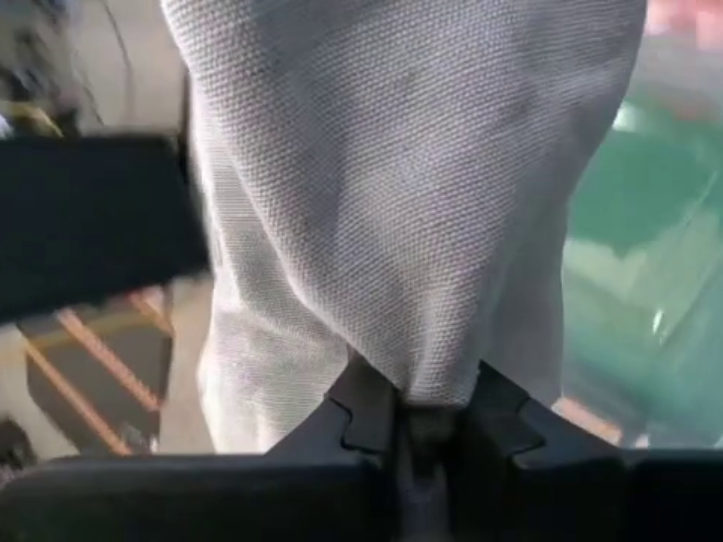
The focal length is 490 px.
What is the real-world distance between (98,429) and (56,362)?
0.57 metres

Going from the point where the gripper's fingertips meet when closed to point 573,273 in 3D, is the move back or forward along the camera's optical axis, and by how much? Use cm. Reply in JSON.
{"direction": "forward", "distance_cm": 21.1}

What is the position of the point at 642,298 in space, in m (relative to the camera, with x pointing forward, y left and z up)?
(0.298, -0.173, -0.017)

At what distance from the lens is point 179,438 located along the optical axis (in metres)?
2.57

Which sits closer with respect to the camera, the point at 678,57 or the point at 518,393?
the point at 518,393

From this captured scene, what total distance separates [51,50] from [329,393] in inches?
116.50

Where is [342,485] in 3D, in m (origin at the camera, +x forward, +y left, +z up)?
(0.035, 0.001, -0.015)

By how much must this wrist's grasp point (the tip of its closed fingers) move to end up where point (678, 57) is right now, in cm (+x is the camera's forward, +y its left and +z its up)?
(15.1, -16.0, 13.5)

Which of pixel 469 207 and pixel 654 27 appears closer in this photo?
pixel 469 207

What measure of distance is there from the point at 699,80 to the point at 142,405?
9.742 feet

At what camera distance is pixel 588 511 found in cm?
4.1

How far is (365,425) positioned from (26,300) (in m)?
1.68

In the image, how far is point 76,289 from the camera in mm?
1534

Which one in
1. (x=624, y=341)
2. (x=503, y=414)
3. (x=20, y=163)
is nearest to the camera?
(x=503, y=414)

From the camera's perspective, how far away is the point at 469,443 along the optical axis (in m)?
0.07

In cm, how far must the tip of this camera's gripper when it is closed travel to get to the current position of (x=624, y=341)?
25.7

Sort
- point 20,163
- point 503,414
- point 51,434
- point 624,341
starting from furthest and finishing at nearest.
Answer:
point 51,434 > point 20,163 > point 624,341 > point 503,414

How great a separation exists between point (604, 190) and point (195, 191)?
1.84m

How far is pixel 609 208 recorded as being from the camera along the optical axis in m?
0.30

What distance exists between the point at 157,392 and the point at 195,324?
64.0cm

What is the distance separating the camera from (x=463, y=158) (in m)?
0.08

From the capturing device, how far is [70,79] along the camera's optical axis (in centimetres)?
234.2

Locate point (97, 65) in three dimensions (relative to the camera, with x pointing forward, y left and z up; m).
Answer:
(2.182, 1.187, 0.923)

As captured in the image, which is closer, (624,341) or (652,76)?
(652,76)

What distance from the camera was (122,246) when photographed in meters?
1.67

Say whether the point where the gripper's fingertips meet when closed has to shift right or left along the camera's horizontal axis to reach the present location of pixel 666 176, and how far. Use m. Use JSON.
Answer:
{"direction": "right", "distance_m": 0.164}

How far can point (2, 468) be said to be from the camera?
13.825 feet
